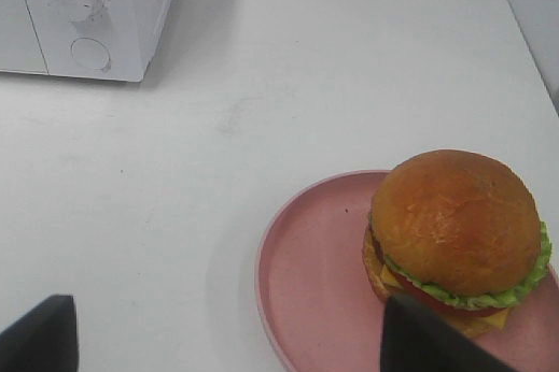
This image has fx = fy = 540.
1. Which side would I find the burger near (457, 237) on relative to my fingers, left or right?
Right.
2. For alignment with the round pink plate near (318, 299), would you move the gripper left or right?
Right.
3. What is the forward (approach-axis) distance from the jaw tips to the round pink plate near (318, 299)?
222 mm.
4. How far away along the pointing direction is the burger near (457, 237) from the gripper fingertips?
172 mm.
